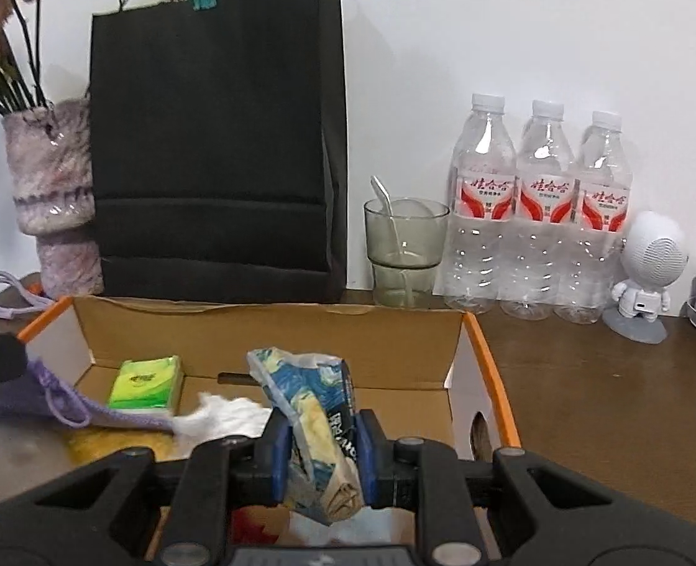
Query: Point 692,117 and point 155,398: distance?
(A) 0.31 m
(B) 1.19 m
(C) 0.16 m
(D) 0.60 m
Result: (D) 0.60 m
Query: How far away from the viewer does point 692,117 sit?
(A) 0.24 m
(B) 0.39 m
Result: (B) 0.39 m
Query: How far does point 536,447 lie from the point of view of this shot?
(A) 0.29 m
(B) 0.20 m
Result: (A) 0.29 m
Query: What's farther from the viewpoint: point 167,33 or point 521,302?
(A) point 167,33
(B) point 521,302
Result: (B) point 521,302
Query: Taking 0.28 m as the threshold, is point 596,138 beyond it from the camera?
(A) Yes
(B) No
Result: (A) Yes
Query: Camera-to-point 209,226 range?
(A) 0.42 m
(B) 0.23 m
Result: (A) 0.42 m
